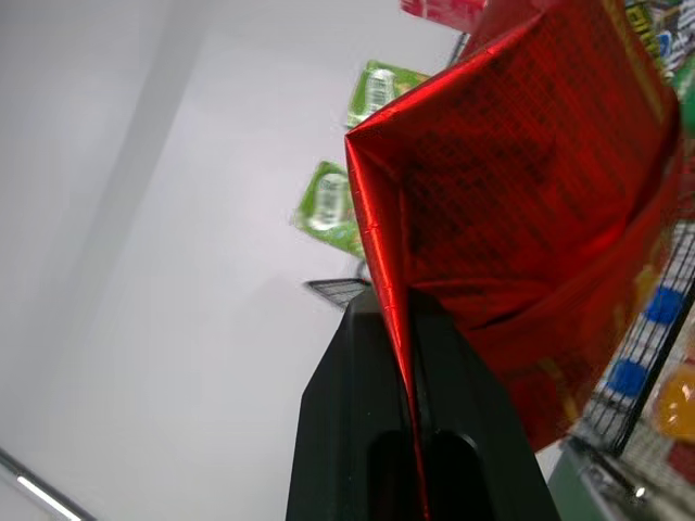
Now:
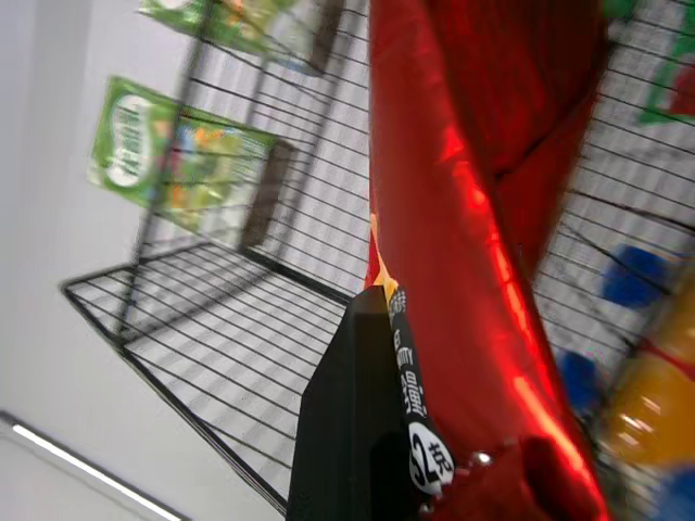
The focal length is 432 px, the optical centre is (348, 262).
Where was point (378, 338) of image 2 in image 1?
on the gripper
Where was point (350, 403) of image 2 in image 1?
on the gripper
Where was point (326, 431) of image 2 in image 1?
on the gripper
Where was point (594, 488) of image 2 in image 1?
on the gripper
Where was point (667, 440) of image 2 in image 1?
out of view
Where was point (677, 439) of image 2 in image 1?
out of view
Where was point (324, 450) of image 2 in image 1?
on the gripper
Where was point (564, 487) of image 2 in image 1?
on the gripper
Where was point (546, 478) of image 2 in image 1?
on the gripper
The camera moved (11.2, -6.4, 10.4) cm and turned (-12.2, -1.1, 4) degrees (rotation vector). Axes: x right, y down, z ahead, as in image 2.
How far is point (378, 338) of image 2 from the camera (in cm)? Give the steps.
Same point in image 1: it moves with the camera, so can't triangulate
Depth ≈ 7.7 cm
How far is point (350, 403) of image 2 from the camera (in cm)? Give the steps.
Same point in image 1: it moves with the camera, so can't triangulate
Depth ≈ 6.7 cm
